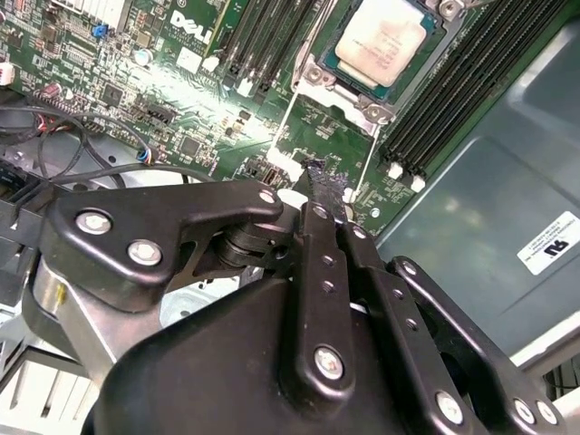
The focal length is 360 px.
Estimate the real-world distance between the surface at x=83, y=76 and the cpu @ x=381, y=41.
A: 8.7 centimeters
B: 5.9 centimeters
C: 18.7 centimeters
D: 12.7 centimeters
C
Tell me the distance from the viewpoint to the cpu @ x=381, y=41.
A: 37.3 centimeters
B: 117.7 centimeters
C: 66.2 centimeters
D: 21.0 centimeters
D
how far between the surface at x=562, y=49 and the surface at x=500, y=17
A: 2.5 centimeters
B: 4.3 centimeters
B
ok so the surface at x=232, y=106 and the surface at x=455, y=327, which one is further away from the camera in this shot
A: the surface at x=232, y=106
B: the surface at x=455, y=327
A
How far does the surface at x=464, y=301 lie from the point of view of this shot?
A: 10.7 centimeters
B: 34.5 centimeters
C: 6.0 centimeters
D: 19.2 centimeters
D
